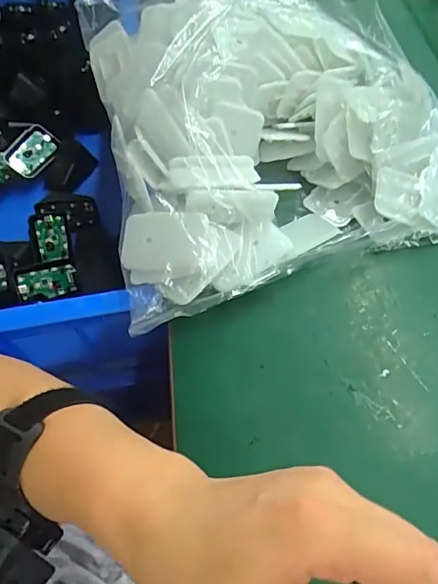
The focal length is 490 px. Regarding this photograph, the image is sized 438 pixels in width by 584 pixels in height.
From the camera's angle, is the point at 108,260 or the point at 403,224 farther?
the point at 108,260

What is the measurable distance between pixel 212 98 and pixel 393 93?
0.153m

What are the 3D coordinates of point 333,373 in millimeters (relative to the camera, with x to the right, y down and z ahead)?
(80, 57, 337)

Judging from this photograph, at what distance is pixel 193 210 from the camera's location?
357 millimetres

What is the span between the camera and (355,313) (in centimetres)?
35.6

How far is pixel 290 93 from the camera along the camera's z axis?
16.59 inches

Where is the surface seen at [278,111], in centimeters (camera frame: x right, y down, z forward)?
(5.3, -16.2, 43.2)

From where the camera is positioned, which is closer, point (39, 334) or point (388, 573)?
point (388, 573)

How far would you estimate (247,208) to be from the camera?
1.187 ft

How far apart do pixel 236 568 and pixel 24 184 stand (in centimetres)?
55.6

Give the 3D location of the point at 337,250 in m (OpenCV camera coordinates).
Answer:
(0.090, -0.032, 0.367)

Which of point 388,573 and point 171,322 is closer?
point 388,573

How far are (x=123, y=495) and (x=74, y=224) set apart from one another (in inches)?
16.99

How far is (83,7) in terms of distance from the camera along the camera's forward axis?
0.473 meters

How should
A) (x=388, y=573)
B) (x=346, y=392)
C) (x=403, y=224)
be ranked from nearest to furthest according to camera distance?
(x=388, y=573) < (x=346, y=392) < (x=403, y=224)

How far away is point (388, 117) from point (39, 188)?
1.413ft

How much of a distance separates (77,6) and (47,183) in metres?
0.221

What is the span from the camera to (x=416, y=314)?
34.9 cm

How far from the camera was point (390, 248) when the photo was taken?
37.0cm

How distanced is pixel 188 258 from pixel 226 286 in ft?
0.113

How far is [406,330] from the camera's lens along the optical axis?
0.346m

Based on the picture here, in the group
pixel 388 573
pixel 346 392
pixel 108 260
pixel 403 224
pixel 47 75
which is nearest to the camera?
pixel 388 573

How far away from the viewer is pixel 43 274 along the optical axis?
515mm
